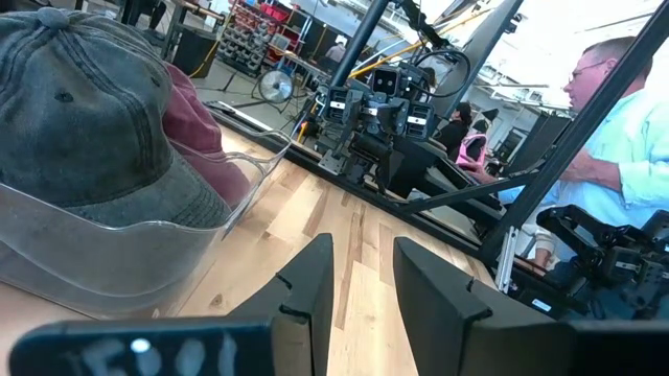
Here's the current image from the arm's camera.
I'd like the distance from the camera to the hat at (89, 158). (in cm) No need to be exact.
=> 23 cm.
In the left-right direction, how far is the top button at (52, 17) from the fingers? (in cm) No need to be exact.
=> Left 20 cm.
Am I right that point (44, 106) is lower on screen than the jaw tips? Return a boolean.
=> False.
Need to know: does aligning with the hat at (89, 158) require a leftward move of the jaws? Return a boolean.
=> True
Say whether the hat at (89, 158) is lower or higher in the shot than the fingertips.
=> Higher.
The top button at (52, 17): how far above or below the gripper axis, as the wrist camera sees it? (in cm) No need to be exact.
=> Up 9 cm.
